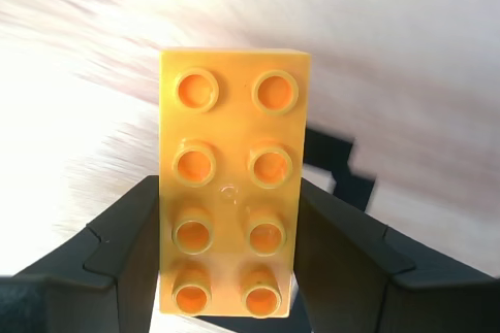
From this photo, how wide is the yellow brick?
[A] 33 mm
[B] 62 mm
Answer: [A]
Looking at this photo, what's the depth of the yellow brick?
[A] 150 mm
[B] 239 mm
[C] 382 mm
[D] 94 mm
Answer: [D]
